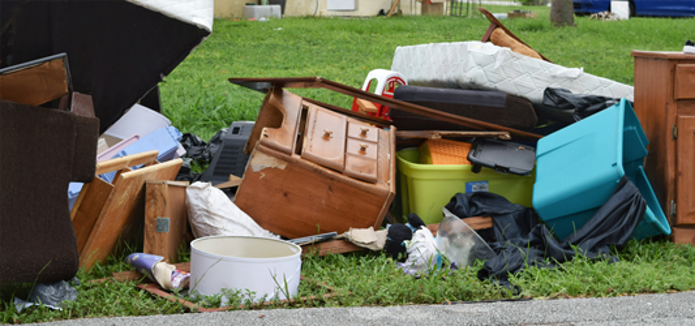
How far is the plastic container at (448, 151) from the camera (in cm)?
397.5
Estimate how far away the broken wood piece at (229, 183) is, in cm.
380.9
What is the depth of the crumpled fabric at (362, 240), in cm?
329.3
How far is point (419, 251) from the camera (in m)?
3.168
